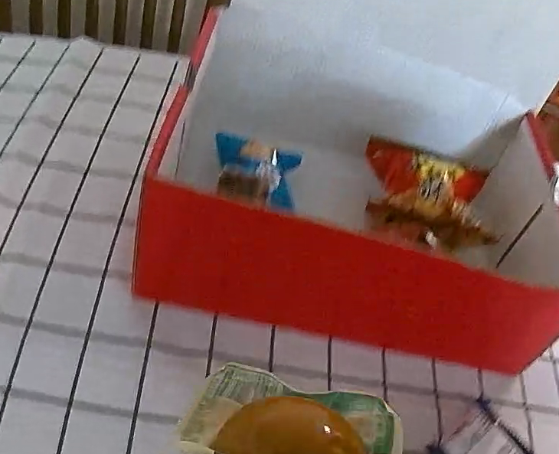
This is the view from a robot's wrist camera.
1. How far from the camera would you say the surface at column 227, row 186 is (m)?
It's roughly 0.363 metres from the lens.
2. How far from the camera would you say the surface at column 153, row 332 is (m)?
It's roughly 0.343 metres from the lens.
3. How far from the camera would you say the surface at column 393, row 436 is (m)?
It's roughly 0.156 metres from the lens.
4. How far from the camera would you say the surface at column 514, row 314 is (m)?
It's roughly 0.328 metres from the lens.
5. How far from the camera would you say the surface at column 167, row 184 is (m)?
It's roughly 0.281 metres from the lens.
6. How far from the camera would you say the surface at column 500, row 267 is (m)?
It's roughly 0.448 metres from the lens.
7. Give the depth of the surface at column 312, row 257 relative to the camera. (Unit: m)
Depth: 0.309 metres.
